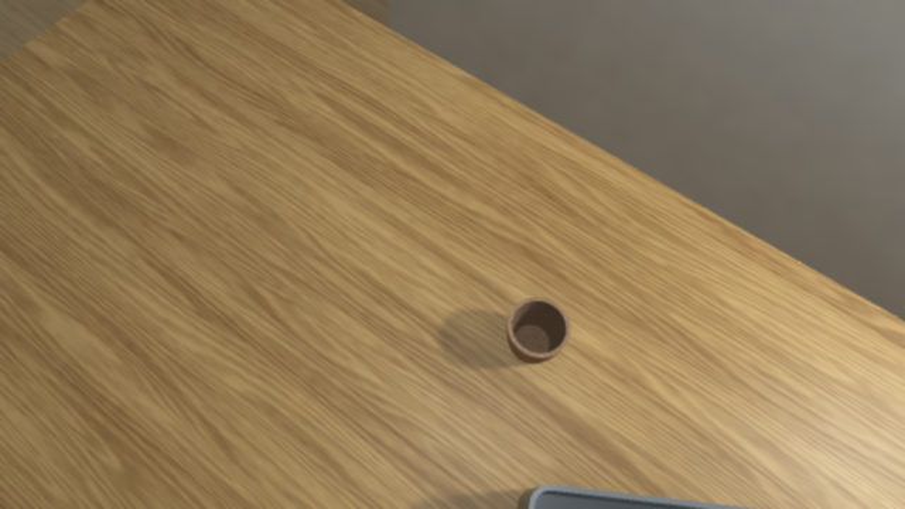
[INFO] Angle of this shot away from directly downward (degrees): 25
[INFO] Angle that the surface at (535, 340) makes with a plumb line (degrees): 90
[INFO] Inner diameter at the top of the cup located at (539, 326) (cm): 4.0
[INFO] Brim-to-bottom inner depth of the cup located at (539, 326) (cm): 4.2
